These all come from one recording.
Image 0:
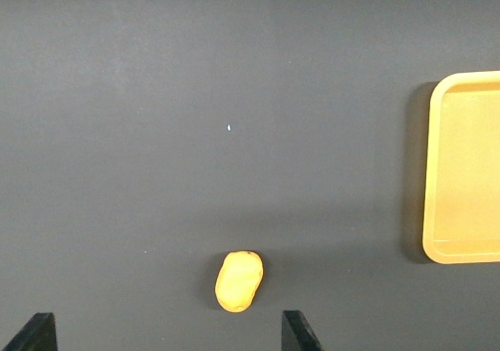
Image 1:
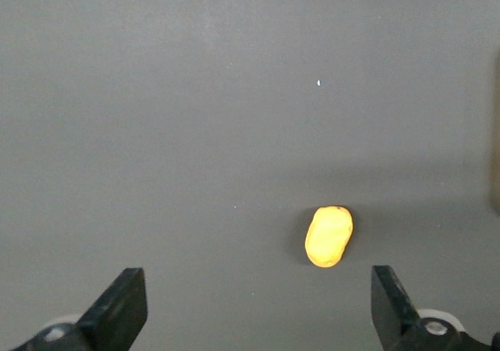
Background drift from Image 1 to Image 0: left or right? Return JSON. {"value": "left"}
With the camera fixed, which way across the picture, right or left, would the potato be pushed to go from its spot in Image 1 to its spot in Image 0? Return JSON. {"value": "left"}
